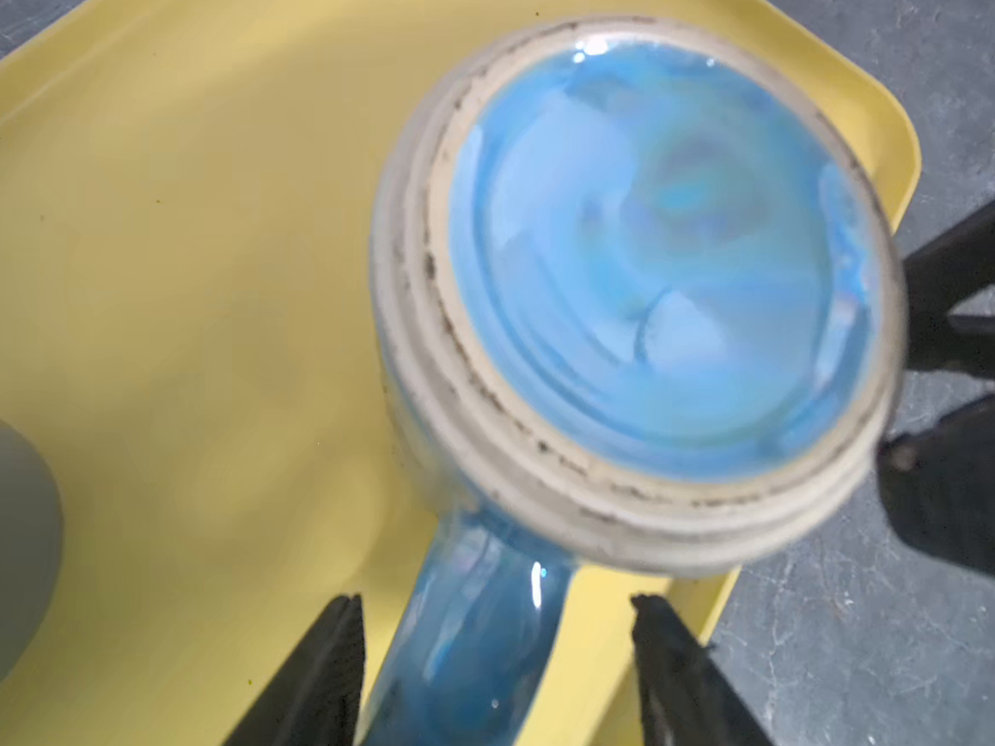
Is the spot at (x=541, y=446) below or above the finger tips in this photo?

Above

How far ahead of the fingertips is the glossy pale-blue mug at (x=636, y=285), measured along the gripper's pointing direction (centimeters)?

1.4cm

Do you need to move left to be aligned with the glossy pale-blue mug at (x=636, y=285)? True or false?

False

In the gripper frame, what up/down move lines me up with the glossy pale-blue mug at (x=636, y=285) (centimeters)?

Up 5.1cm

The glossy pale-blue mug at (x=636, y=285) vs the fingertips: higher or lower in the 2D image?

Higher

